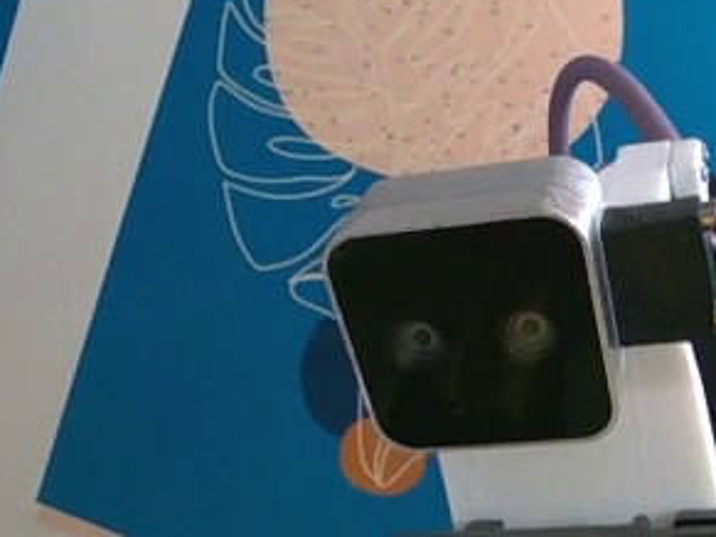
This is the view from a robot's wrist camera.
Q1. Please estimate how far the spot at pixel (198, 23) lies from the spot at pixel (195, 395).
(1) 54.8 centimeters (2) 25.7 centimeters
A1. (2) 25.7 centimeters

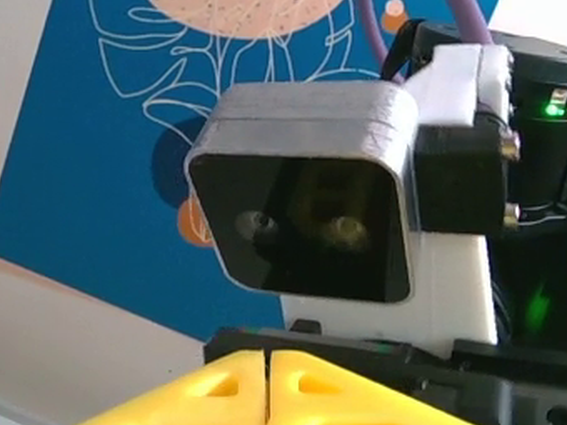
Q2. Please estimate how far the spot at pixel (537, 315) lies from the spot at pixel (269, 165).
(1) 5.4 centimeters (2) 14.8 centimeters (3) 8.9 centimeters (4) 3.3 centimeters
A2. (2) 14.8 centimeters

